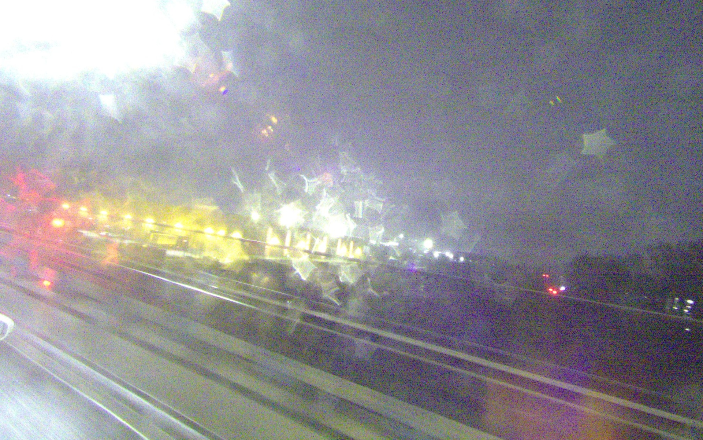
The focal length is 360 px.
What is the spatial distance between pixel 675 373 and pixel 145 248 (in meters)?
61.8

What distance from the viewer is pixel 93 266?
423cm

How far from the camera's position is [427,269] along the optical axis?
17.4 feet

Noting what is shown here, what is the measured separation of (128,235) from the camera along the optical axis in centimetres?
907

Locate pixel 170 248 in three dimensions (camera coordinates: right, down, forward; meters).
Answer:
(-4.19, 0.42, 8.30)

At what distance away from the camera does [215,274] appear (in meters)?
7.51

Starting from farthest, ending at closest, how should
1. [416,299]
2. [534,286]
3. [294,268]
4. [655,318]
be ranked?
[294,268] → [416,299] → [534,286] → [655,318]

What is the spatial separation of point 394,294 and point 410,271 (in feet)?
1.51

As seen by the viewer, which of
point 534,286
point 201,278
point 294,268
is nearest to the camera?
point 534,286

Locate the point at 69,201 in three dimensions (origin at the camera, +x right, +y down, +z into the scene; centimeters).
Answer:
(-688, -66, 876)

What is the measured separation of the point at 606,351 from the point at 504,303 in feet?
204

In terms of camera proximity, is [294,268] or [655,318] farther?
[294,268]

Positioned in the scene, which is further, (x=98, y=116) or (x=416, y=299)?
(x=98, y=116)

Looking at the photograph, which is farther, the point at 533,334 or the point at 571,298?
the point at 533,334

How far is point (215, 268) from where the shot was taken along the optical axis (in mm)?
7543

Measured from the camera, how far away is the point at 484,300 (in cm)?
501

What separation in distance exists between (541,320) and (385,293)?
218 centimetres

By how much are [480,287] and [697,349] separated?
2296 mm

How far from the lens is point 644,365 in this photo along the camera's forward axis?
48.0 metres

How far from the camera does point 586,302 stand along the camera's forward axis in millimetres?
4330

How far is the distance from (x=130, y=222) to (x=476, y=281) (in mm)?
8280

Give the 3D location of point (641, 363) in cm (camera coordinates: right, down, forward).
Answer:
(3843, 1718, 4819)

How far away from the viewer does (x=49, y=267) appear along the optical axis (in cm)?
484
